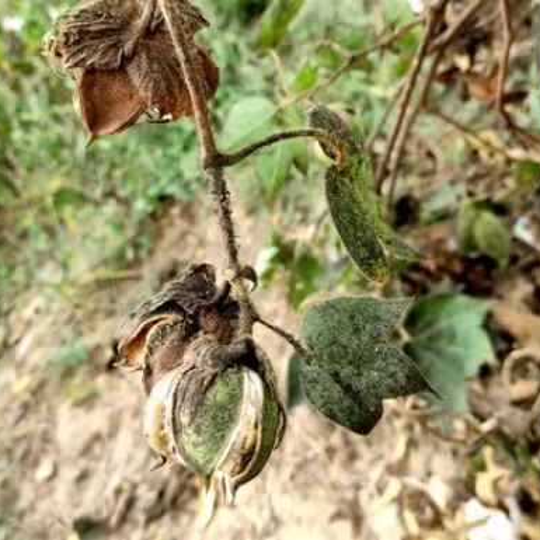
Would the heart-shaped leaf at pixel column 355, row 359 go between two walls 0.02 metres apart? Write 1 for yes and 0 for no.
0

Would the seed capsule at pixel column 204, row 383 go between two walls 0.014 metres apart? Write 1 for yes and 0 for no.
0

Estimate the camera's range to the plant stem at pixel column 272, row 140.
0.338 metres, roughly.

Could you tell me how long the green leaf at pixel column 355, row 199 is in the real world?
I make the green leaf at pixel column 355, row 199 about 0.050 metres.

Pick the farther one: the seed capsule at pixel column 204, row 383 or the branch at pixel column 413, row 119.
The branch is further away.

